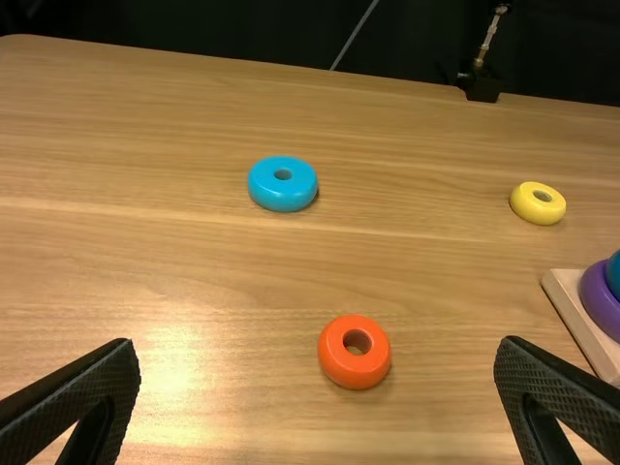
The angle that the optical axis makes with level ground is 43 degrees.
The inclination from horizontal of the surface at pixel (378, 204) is 0 degrees.
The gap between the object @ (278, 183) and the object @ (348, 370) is 115 mm.
